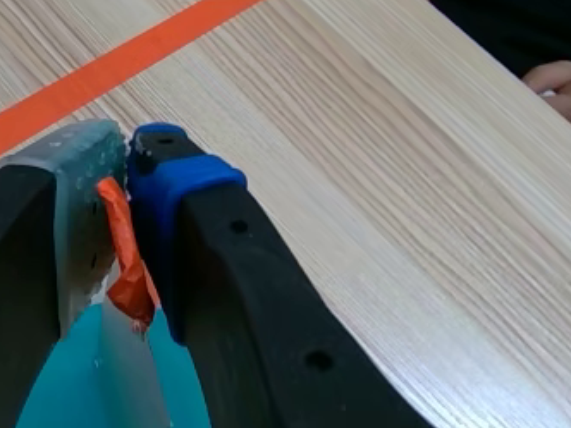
How long would a straight line from the point at x=482, y=9 to the point at x=413, y=16 be? Give it in inches.
About 7.5 inches.
What's the camera depth reading for the point at x=413, y=16? Give it in inches.
About 16.6 inches.
How far into the scene is the point at x=441, y=40, counting from the camera? Give it in inches.
About 16.5 inches.
So how far away from us is the point at x=279, y=416 in this picture? Give it in inches.
About 2.5 inches.
What's the depth of the point at x=482, y=9 in this frame? Give it in inches.
About 23.0 inches.
Please compute the straight-line distance between the point at x=547, y=174 and the point at x=360, y=69. Give it in inches.
About 4.7 inches.
What's the distance to the point at x=360, y=69 from the camera position? Give it in inches.
About 15.4 inches.
Checking: how far is the point at x=441, y=40 from the point at x=279, y=416? Give it in inches.
About 15.3 inches.
